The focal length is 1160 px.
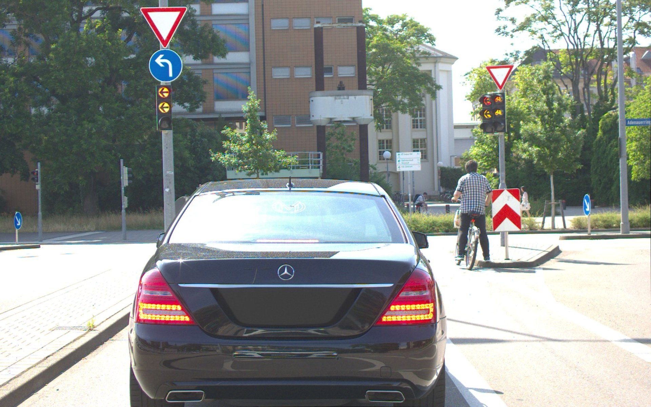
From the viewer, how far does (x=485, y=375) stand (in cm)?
922

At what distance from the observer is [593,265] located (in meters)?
20.8

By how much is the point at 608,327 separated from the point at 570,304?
2.24 metres

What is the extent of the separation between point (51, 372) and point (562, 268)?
1339 centimetres

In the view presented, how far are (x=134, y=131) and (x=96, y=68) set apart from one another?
383 centimetres

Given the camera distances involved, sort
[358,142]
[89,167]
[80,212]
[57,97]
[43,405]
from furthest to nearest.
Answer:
[358,142] → [57,97] → [80,212] → [89,167] → [43,405]

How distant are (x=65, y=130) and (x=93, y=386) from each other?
50.5 metres

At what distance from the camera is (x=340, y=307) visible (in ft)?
19.8

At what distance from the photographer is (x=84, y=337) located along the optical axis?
34.5 ft

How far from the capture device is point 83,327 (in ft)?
36.8

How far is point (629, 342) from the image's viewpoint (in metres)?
11.2

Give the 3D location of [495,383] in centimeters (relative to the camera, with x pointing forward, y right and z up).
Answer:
(886, 131, -139)

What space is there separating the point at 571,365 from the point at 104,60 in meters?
51.8

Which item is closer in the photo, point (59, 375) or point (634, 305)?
point (59, 375)

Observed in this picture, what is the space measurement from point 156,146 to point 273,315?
57.8 metres

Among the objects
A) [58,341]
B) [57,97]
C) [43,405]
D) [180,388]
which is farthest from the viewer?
[57,97]

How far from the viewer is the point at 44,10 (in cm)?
5868

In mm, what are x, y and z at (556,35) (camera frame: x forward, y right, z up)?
(78942, 15848, 11066)

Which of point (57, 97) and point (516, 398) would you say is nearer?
point (516, 398)

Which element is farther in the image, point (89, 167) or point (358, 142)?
point (358, 142)

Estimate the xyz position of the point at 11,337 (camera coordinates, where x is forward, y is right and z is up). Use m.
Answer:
(10.46, -2.81, -1.24)

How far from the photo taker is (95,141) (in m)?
57.7

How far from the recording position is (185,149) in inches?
2390
